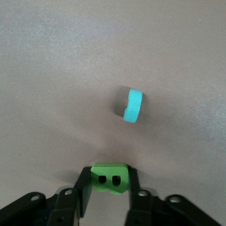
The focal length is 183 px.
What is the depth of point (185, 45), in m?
0.138
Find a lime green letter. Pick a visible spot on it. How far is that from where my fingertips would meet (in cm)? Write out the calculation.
Where the fingertips would meet: at (109, 184), depth ≈ 16.4 cm
Lime green letter: at (108, 178), depth ≈ 14.4 cm
Ahead = object depth - fingertip depth = 14.4 - 16.4 = -2.0 cm
Right of the fingertips ≈ 0.1 cm
Down from the fingertips ≈ -1.2 cm
Distance = sqrt(ahead^2 + right^2 + down^2) = sqrt((-2.0)^2 + 0.1^2 + (-1.2)^2) = 2.3 cm
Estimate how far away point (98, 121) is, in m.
0.149
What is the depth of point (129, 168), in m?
0.153
